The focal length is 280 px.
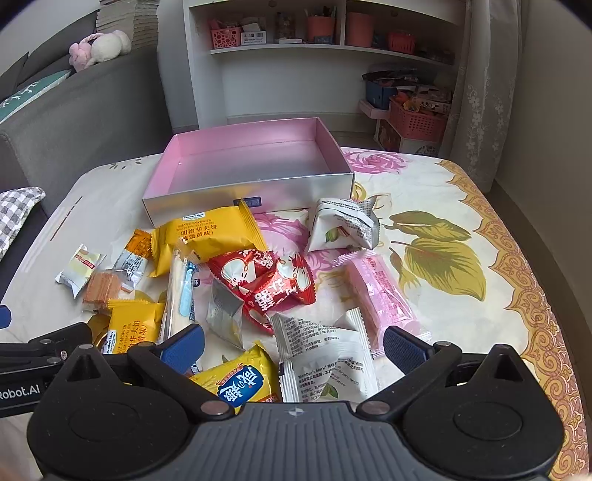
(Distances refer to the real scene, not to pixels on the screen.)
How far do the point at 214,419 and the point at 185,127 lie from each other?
1.310m

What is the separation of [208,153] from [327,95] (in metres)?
0.915

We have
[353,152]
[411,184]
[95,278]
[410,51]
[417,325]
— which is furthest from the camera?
[410,51]

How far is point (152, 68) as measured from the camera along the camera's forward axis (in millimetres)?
758

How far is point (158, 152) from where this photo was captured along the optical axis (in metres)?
0.938

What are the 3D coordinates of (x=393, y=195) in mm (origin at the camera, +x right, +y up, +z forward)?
(131, 91, 351)

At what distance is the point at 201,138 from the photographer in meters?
0.414

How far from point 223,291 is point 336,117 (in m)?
1.221

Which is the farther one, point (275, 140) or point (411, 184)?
point (275, 140)

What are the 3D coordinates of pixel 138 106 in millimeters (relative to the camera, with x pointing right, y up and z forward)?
(-555, 544, 731)

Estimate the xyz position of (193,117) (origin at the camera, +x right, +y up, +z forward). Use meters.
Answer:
(-0.469, 0.652, 1.053)

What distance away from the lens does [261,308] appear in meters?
0.207

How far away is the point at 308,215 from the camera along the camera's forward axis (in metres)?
0.315

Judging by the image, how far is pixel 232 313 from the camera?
7.30 inches

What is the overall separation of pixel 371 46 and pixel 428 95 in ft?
1.012

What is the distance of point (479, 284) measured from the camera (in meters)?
0.253

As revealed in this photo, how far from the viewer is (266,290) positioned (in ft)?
0.685

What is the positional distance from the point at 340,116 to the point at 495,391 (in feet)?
4.345

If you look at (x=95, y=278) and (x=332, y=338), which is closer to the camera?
(x=332, y=338)

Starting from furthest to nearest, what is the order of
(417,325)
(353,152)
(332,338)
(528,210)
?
(528,210)
(353,152)
(417,325)
(332,338)

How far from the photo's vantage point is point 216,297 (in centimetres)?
19.2

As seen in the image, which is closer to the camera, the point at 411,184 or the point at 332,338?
the point at 332,338

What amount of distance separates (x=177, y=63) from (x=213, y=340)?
116.7 centimetres
